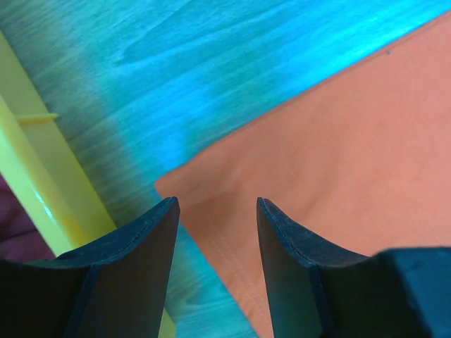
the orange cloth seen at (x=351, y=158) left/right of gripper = right
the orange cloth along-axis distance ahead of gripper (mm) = 37
